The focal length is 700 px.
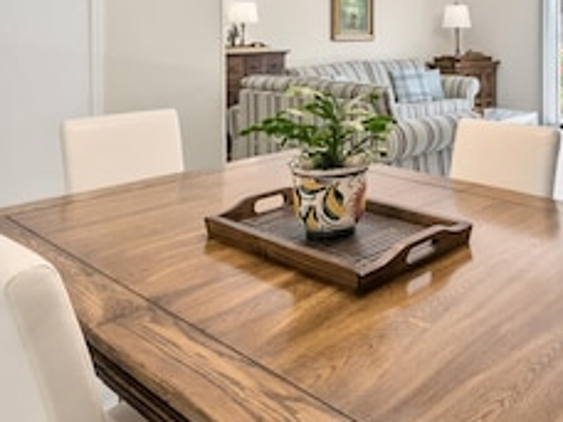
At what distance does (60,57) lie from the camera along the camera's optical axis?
13.5 ft

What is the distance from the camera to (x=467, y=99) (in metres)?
7.18

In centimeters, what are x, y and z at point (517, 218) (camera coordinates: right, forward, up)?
(63, 178, -2)

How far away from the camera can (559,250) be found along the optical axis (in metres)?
1.51

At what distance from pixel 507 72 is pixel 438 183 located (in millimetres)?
6647

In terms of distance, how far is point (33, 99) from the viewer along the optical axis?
13.3ft

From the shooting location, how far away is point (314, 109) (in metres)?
1.58

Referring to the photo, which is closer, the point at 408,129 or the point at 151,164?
the point at 151,164

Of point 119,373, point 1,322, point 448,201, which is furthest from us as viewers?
point 448,201

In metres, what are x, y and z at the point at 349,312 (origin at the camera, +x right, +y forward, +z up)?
(0.13, 1.27, -0.18)

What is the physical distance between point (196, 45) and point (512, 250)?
348 cm

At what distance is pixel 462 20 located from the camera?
7926mm

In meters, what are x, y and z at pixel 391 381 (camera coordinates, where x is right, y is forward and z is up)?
(0.16, 1.02, -0.24)

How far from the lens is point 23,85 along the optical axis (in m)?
4.02

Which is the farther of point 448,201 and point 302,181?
point 448,201

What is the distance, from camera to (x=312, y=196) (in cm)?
158

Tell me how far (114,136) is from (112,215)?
0.66m

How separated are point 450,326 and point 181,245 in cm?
76

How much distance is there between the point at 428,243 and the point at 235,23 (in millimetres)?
5298

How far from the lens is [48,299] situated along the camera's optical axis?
1.02 meters

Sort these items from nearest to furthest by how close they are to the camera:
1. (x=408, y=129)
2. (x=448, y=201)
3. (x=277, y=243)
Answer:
1. (x=277, y=243)
2. (x=448, y=201)
3. (x=408, y=129)

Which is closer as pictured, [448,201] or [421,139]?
[448,201]

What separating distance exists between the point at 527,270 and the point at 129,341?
0.77 meters
